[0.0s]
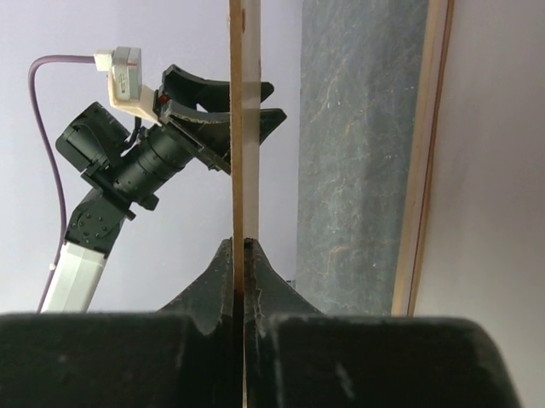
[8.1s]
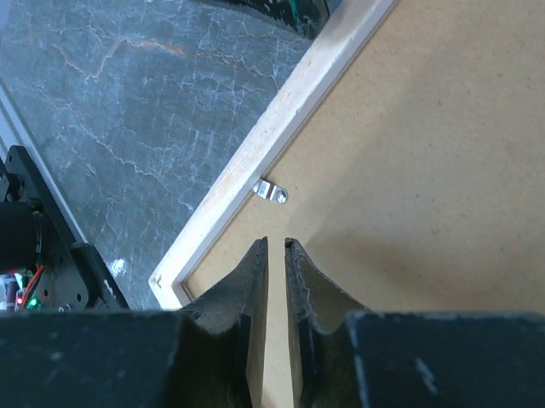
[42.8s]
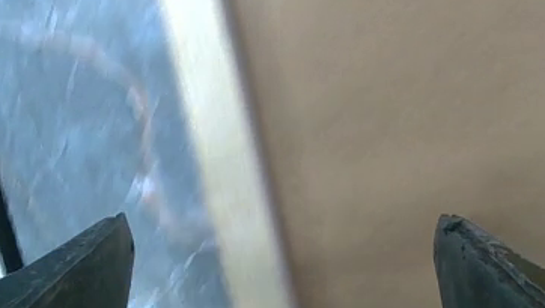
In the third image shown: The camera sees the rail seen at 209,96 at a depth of 169 millimeters.
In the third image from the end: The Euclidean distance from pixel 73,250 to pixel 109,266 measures 450 millimeters.
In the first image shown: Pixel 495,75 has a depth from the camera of 272 millimeters.
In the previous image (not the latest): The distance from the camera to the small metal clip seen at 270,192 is 178 millimeters.
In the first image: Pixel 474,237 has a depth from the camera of 291 millimeters.
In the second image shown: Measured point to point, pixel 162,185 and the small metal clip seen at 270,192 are 97 millimeters apart.
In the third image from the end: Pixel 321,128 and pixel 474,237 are 400 millimeters apart.
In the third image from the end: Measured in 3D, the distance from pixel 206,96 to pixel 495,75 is 282 millimeters.
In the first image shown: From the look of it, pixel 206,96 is 424 millimeters from the camera.
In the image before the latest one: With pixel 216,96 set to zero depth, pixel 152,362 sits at -183 millimeters.
